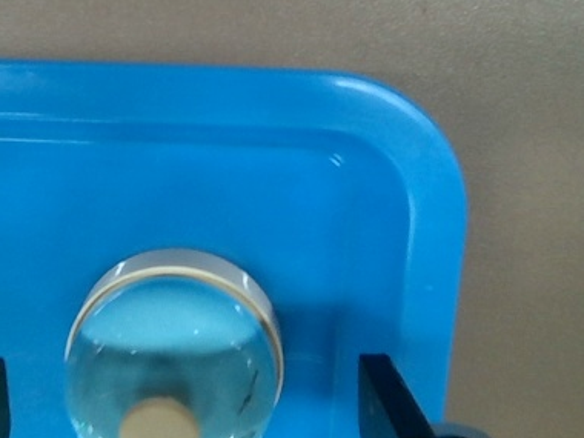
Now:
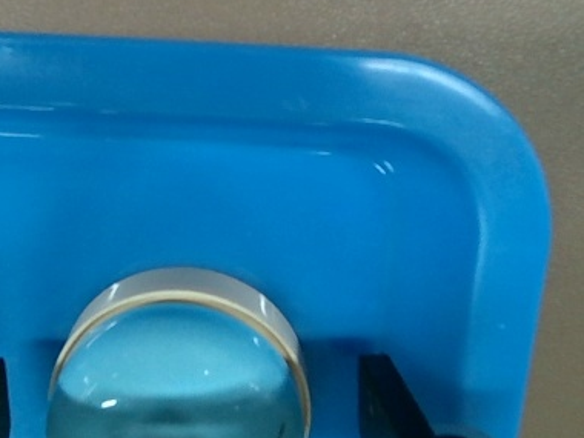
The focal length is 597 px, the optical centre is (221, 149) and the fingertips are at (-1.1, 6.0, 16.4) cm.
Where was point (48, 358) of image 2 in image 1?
[63, 329]
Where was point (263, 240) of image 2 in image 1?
[242, 224]
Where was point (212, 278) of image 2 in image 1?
[200, 257]
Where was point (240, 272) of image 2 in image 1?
[223, 251]
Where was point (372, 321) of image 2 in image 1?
[333, 290]
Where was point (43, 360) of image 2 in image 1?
[58, 331]
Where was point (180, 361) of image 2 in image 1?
[174, 322]
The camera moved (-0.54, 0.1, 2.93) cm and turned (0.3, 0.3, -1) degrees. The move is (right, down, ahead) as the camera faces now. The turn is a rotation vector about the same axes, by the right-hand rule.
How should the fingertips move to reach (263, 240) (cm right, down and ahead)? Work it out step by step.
Same point in image 1: (242, 224)
Lens distortion: small
Without the rotation = (242, 224) rotated by (-0.3, -0.3, 1) degrees = (238, 227)
Shift in x = 238 - 263 = -25 px
Pixels from centre = 238 - 221 = 17 px
Depth = (focal length · move right - pixels from centre · move ahead) / shift = (597 · (-0.54) - 17 · 2.93) / (-25) = (-322.38 - 49.81) / (-25) = -372.19 / (-25) = 14.9 cm
Right of the camera = (x - centre x) · depth / focal length = (263 - 221) · 14.9 / 597 = 1.0 cm
Down from the camera = (y - centre y) · depth / focal length = (240 - 149) · 14.9 / 597 = 2.3 cm
From the fingertips = (right, down, depth) - fingertips = (1.0, 2.3, 14.9) - (-1.1, 6.0, 16.4) = (2.1, -3.7, -1.5) cm
Would closing now pinch that exact spot? no
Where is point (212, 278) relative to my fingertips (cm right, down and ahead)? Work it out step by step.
Same point in image 1: (200, 257)
Lens distortion: small
Without the rotation = (200, 257) rotated by (-0.3, -0.3, 1) degrees = (195, 260)
Shift in y = 260 - 278 = -18 px
Pixels from centre = 260 - 149 = 111 px
Depth = (focal length · move down - pixels from centre · move ahead) / shift = (597 · 0.1 - 111 · 2.93) / (-18) = (59.7 - 325.23) / (-18) = -265.53 / (-18) = 14.8 cm
Right of the camera = (x - centre x) · depth / focal length = (212 - 221) · 14.8 / 597 = -0.2 cm
Down from the camera = (y - centre y) · depth / focal length = (278 - 149) · 14.8 / 597 = 3.2 cm
From the fingertips = (right, down, depth) - fingertips = (-0.2, 3.2, 14.8) - (-1.1, 6.0, 16.4) = (0.9, -2.8, -1.6) cm
Would closing now pinch that exact spot? no
